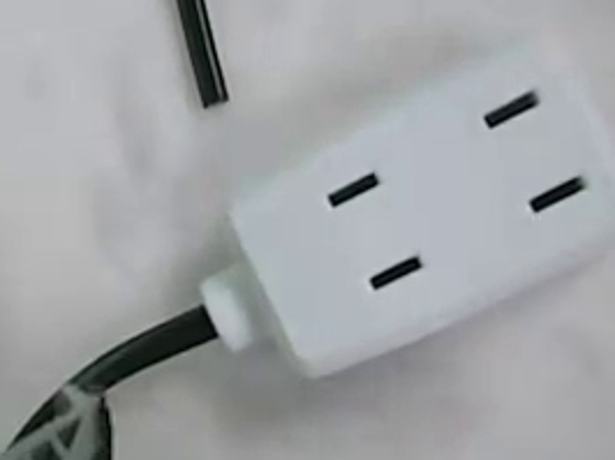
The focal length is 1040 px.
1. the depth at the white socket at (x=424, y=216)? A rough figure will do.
~13 centimetres
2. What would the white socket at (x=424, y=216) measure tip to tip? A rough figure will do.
~5 centimetres
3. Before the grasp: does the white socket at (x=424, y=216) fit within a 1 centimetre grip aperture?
no
